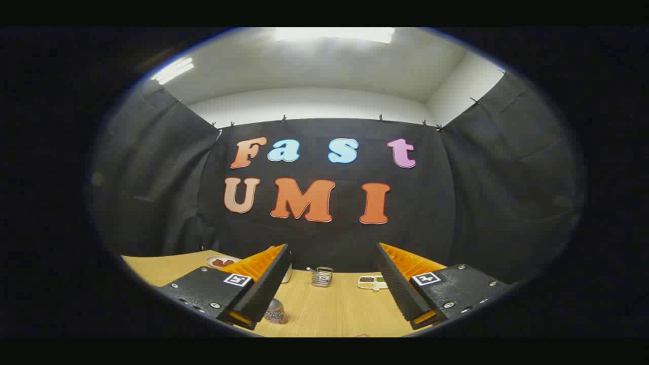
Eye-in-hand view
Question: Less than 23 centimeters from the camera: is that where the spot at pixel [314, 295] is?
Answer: No.

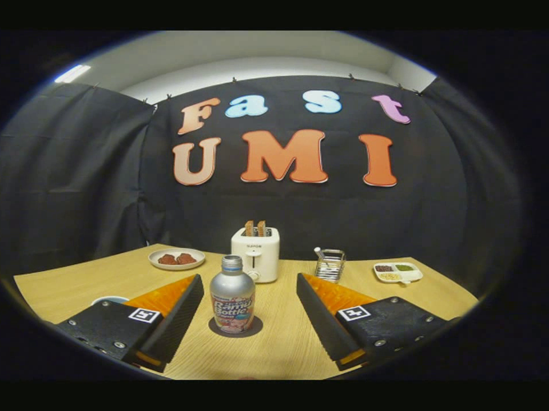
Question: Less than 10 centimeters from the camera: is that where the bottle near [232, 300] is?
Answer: No.

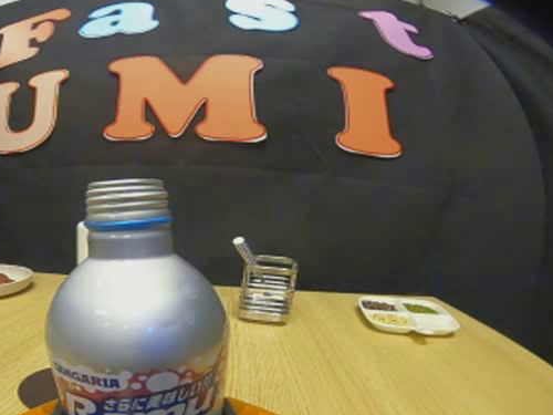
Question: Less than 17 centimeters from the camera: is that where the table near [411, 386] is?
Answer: No.

